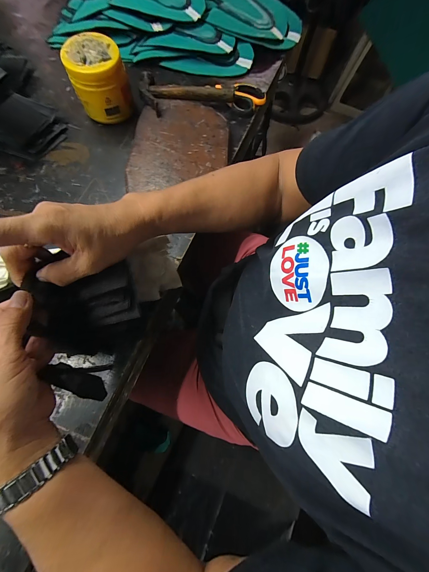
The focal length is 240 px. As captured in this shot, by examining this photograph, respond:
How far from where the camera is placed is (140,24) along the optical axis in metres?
0.51

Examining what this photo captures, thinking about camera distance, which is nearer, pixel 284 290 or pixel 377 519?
pixel 377 519

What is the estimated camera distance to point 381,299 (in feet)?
0.54

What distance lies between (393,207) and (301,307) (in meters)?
0.10

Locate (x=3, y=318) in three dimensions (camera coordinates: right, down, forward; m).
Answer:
(-0.170, 0.026, 0.192)

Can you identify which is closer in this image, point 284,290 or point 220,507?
point 284,290

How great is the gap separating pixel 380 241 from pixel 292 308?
0.300 feet

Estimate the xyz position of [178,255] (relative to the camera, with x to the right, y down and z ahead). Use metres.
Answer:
(-0.059, -0.049, 0.387)

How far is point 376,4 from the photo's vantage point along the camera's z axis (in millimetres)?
1021

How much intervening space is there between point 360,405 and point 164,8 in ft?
2.55

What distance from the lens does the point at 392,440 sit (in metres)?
0.13

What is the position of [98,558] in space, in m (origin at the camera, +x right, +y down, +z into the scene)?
(-0.083, 0.195, 0.171)

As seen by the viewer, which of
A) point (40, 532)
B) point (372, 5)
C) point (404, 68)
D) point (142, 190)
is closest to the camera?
point (40, 532)

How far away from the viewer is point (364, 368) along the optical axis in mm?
150

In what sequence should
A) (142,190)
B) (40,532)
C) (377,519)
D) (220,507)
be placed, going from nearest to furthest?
(377,519), (40,532), (142,190), (220,507)

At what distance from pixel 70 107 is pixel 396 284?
0.63 meters

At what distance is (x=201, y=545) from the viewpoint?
17.53 inches

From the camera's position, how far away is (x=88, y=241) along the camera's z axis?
21.0cm

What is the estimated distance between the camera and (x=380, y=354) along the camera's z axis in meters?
0.15

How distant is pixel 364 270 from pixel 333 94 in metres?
1.72

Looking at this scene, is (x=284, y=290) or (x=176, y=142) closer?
(x=284, y=290)

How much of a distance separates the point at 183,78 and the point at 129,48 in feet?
0.45

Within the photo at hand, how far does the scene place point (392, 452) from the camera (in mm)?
124
